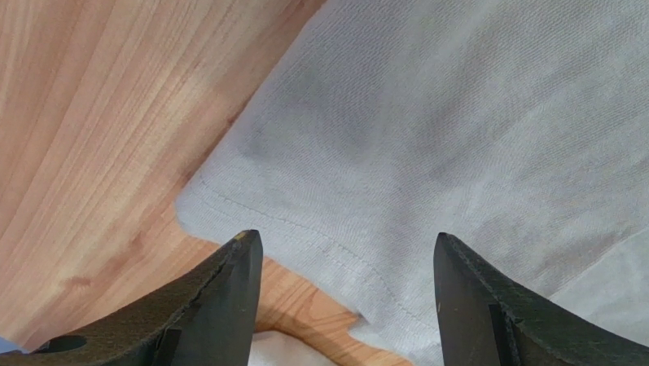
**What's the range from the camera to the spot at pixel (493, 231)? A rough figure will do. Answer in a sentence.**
From where the picture was taken, the spot at pixel (493, 231) is about 19 centimetres away.

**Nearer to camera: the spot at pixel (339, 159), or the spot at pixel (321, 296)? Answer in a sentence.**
Of the spot at pixel (339, 159) and the spot at pixel (321, 296), the lower depth value goes to the spot at pixel (339, 159).

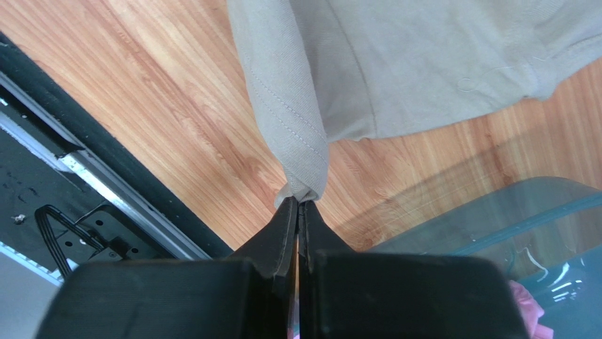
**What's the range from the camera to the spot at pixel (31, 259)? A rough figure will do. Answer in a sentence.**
From where the picture was taken, the spot at pixel (31, 259) is about 28 centimetres away.

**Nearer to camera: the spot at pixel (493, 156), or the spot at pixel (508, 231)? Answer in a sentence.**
Of the spot at pixel (493, 156) and the spot at pixel (508, 231), the lower depth value goes to the spot at pixel (508, 231).

